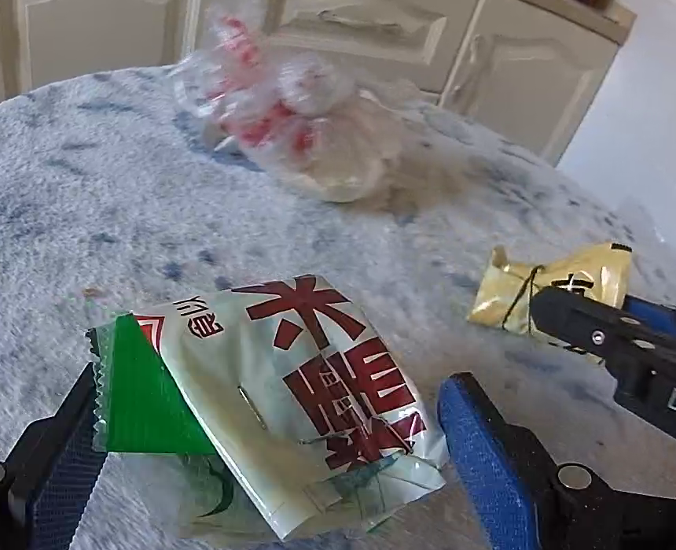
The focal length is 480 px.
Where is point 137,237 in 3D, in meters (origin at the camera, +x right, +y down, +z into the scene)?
(-0.084, -0.016, 0.195)

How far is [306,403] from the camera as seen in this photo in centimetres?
10.8

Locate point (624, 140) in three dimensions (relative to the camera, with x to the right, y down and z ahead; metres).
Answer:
(0.627, -0.275, 0.900)

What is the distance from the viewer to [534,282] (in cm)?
19.8

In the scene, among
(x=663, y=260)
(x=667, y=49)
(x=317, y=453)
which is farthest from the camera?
(x=667, y=49)

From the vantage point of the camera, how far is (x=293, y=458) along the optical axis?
9.8 centimetres

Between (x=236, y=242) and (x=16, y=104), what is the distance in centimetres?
17.0

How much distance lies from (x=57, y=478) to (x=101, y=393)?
2.6 centimetres

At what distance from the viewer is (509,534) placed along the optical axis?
73 mm

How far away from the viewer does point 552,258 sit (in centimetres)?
27.0

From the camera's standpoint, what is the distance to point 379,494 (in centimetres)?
10.7

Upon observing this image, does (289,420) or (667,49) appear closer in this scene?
(289,420)

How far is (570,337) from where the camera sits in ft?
0.544

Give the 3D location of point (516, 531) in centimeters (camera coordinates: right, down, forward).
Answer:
(3.1, 4.3, 7.0)

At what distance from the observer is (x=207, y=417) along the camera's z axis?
3.77 inches

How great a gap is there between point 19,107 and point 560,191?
367 mm

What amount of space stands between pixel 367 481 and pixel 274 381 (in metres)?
0.032

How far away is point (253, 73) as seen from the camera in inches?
8.15

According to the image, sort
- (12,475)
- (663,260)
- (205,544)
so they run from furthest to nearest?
(663,260) → (205,544) → (12,475)

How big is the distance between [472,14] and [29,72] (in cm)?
72.2

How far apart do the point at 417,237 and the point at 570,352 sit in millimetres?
97

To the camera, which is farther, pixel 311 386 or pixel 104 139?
pixel 104 139

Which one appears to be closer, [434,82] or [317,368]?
[317,368]
